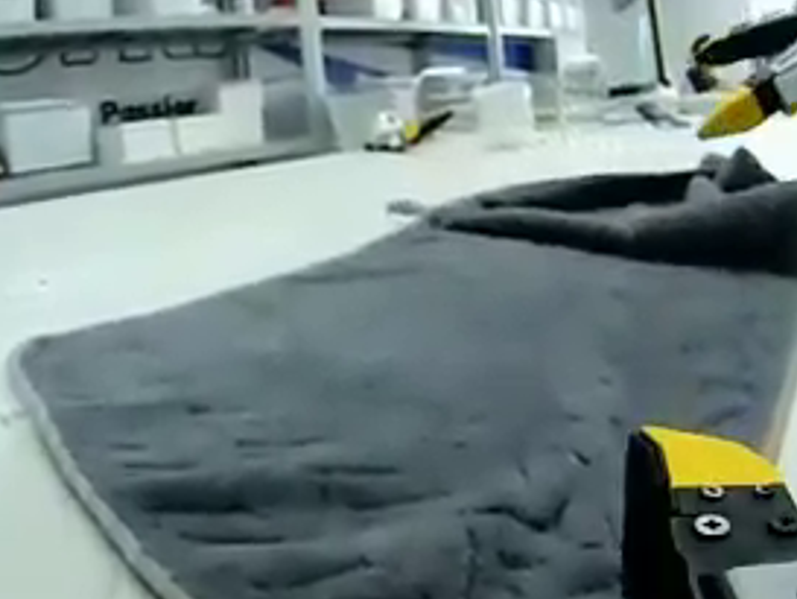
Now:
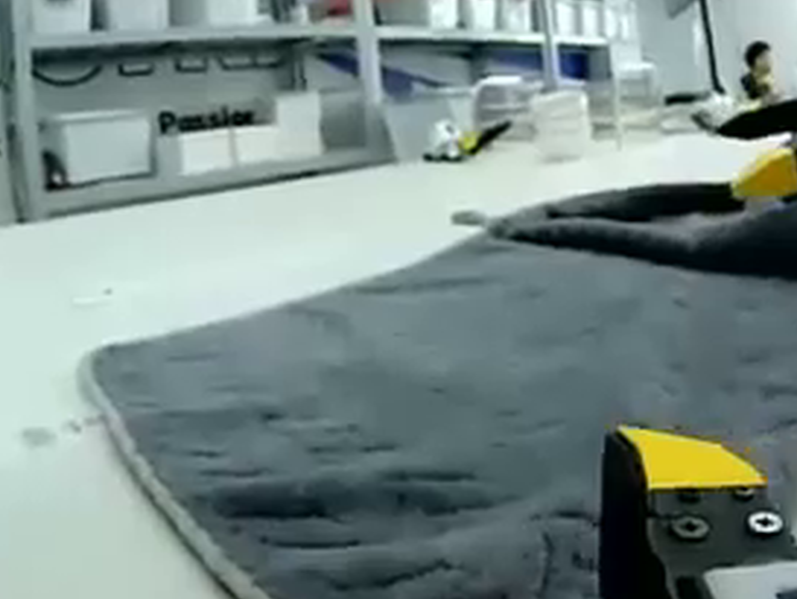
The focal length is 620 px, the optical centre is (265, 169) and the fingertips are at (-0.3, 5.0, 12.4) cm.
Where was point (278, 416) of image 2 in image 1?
[206, 409]
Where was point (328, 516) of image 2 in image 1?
[251, 511]
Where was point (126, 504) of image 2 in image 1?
[51, 498]
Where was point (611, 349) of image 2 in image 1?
[547, 340]
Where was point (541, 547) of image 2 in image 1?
[465, 544]
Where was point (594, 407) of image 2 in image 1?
[527, 400]
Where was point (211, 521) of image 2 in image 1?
[132, 516]
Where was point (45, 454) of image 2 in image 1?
out of view
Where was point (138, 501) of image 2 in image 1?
[62, 495]
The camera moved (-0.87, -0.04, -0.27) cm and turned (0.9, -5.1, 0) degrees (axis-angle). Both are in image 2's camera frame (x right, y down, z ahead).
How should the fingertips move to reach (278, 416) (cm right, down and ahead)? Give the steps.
In image 1: (206, 409)
Lens distortion: too large to triangulate
Depth by eye ≈ 23.8 cm
Right of the camera ≈ 0.6 cm
Down from the camera ≈ 10.1 cm
Offset = (right, down, depth) - fingertips = (0.6, 10.1, 23.8) - (-0.3, 5.0, 12.4) = (0.9, 5.1, 11.4) cm
Between the fingers? no
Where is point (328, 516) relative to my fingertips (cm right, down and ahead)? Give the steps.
In image 1: (251, 511)
Lens distortion: too large to triangulate
Depth by eye ≈ 16.6 cm
Right of the camera ≈ 1.9 cm
Down from the camera ≈ 10.5 cm
Offset = (right, down, depth) - fingertips = (1.9, 10.5, 16.6) - (-0.3, 5.0, 12.4) = (2.2, 5.5, 4.2) cm
Between the fingers? no
